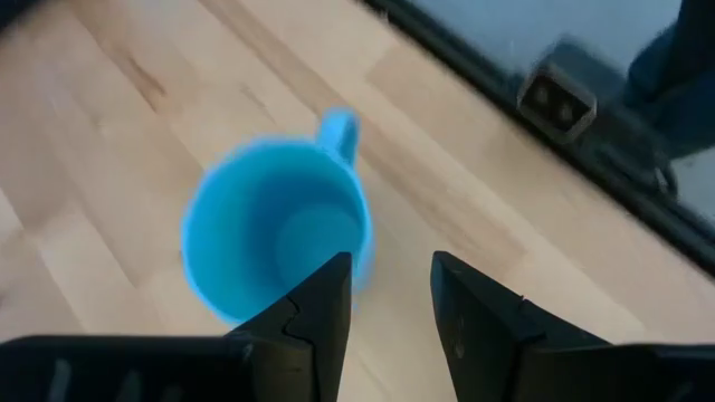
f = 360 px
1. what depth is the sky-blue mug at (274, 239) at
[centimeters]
25.2 centimeters.
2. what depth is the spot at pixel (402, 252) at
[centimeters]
24.6 centimeters.
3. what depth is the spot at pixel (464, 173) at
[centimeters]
25.4 centimeters.
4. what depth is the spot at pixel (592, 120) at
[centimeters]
20.9 centimeters.
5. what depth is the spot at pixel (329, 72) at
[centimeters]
29.2 centimeters.
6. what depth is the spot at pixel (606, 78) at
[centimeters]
20.2 centimeters.
